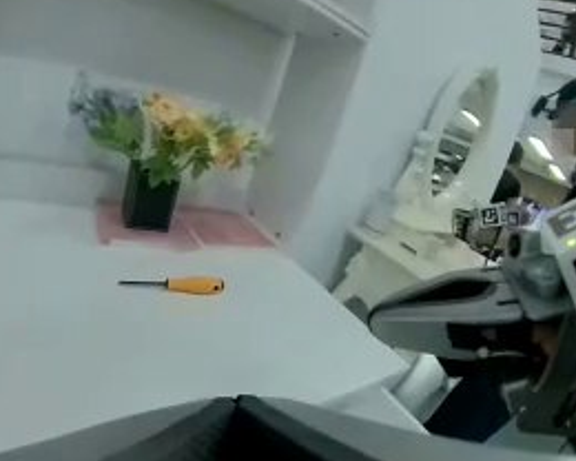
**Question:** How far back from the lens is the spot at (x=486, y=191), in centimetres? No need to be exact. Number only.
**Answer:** 193

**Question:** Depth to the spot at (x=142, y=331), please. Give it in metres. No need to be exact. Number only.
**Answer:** 0.39

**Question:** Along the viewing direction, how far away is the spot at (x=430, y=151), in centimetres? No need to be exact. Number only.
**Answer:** 135

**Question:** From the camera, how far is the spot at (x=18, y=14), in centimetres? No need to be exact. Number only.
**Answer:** 44

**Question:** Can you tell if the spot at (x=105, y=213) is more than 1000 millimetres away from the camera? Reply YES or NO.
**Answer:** NO.

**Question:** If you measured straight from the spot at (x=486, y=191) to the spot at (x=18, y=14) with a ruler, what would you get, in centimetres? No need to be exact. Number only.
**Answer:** 226

